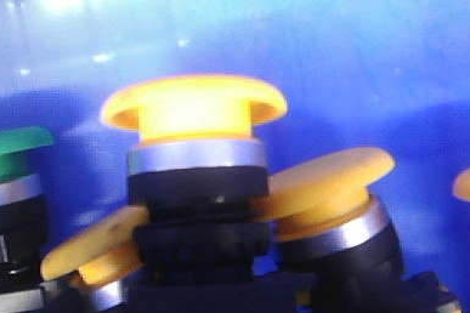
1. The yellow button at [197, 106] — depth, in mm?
112 mm.
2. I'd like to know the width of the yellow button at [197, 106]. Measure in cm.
1.2 cm.
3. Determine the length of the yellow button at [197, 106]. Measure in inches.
1.4 in.
